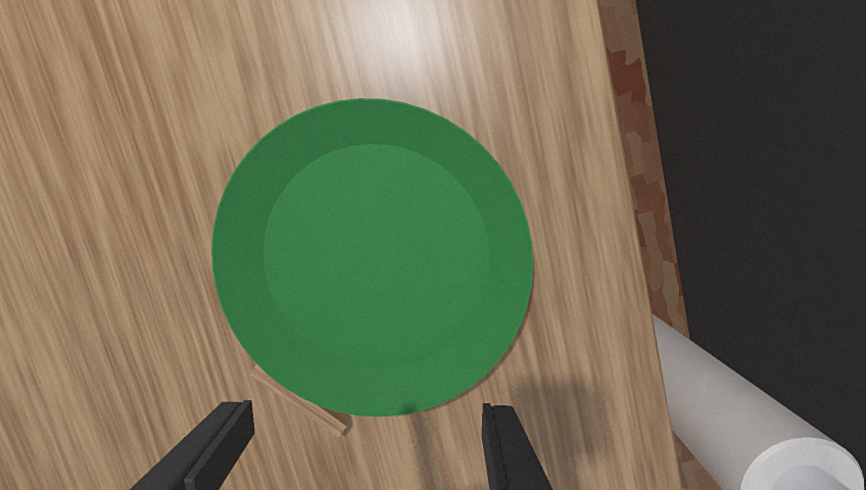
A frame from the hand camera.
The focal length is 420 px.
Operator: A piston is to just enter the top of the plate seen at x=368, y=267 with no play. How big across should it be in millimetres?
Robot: 231
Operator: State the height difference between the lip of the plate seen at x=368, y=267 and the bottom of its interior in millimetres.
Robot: 22
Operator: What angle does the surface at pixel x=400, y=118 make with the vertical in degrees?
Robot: 50
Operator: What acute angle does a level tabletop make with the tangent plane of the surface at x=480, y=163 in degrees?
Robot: 40
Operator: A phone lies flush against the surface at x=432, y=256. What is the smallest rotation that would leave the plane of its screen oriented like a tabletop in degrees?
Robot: 0
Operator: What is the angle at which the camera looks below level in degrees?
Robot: 80
